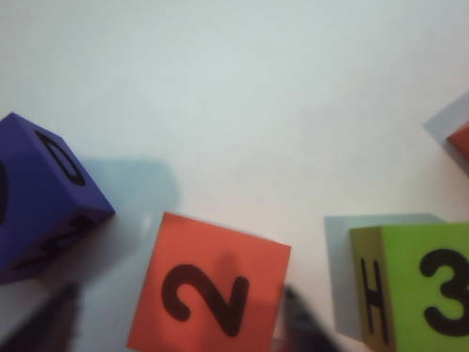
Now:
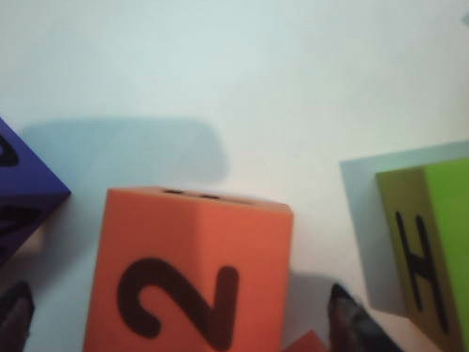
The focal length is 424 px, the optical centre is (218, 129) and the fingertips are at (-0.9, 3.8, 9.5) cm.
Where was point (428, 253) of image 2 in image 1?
[379, 288]
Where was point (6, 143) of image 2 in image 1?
[76, 168]
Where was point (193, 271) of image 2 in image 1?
[217, 277]
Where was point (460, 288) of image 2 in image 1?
[397, 311]
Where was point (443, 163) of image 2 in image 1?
[395, 225]
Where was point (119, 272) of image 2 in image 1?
[165, 272]
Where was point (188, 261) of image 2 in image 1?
[214, 270]
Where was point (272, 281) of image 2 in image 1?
[272, 292]
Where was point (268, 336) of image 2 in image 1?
[264, 330]
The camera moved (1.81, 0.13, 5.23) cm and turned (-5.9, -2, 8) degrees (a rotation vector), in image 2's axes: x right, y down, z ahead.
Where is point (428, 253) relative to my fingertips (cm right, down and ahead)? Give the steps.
Match in image 1: (379, 288)
Lens distortion: small
Corrected for the turn = (379, 288) rotated by (5.9, 2, -8) degrees = (408, 218)
Disparity in y = 218 − 253 = -35 px
Pixels from centre = 218 − 129 = 89 px
Depth = (focal length × move down − pixels from centre × move ahead) / disparity = (424 × 0.13 − 89 × 5.23) / (-35) = (55.12 − 465.47) / (-35) = -410.35 / (-35) = 11.7 cm
Right of the camera = (x − centre x) × depth / focal length = (428 − 218) × 11.7 / 424 = 5.8 cm
Down from the camera = (y − centre y) × depth / focal length = (253 − 129) × 11.7 / 424 = 3.4 cm
From the fingertips = (right, down, depth) − fingertips = (5.8, 3.4, 11.7) − (-0.9, 3.8, 9.5) = (6.7, -0.4, 2.2) cm
Is that point where the fingertips would close? no
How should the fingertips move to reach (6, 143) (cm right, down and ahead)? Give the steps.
Match in image 1: (76, 168)
Lens distortion: small
Corrected for the turn = (76, 168) rotated by (5.9, 2, -8) degrees = (97, 142)
Disparity in x = 97 − 6 = 91 px
Pixels from centre = 97 − 218 = -121 px
Depth = (focal length × move right − pixels from centre × move ahead) / disparity = (424 × 1.81 − (-121) × 5.23) / 91 = (767.44 − (-632.83)) / 91 = 1400.27 / 91 = 15.4 cm
Right of the camera = (x − centre x) × depth / focal length = (6 − 218) × 15.4 / 424 = -7.7 cm
Down from the camera = (y − centre y) × depth / focal length = (143 − 129) × 15.4 / 424 = 0.5 cm
From the fingertips = (right, down, depth) − fingertips = (-7.7, 0.5, 15.4) − (-0.9, 3.8, 9.5) = (-6.8, -3.3, 5.9) cm
Is that point where the fingertips would close? no
